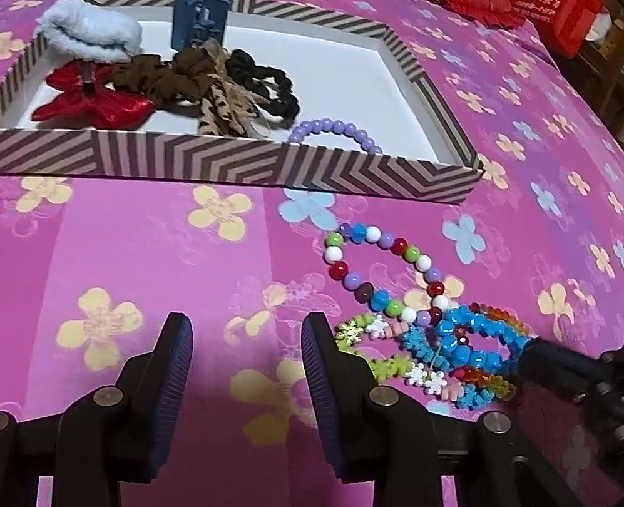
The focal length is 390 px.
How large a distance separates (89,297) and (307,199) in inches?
5.41

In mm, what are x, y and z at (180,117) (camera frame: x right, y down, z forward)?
(-88, -93, 241)

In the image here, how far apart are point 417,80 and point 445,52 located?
0.673 ft

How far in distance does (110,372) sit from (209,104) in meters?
0.167

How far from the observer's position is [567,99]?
0.568 meters

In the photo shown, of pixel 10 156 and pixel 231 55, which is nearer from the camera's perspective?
pixel 10 156

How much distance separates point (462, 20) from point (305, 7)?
463 mm

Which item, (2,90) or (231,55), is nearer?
(2,90)

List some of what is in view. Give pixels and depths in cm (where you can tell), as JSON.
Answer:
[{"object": "blue bead bracelet", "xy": [480, 343]}, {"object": "purple bead bracelet", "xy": [336, 128]}, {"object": "white fluffy band", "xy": [92, 30]}, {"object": "red bow", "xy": [92, 105], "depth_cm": 19.9}, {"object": "striped tray", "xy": [223, 169], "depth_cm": 20.8}]

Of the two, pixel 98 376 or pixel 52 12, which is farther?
pixel 52 12

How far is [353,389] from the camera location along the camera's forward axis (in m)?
0.086

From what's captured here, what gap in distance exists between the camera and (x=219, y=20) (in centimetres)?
25.2

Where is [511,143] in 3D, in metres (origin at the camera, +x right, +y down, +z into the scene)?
(0.221, -0.113, 0.366)

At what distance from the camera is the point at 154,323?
0.543ft

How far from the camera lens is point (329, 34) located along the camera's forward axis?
36.0cm

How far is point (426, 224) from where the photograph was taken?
253 mm

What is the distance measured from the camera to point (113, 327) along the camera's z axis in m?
0.158

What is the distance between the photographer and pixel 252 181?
0.727 ft
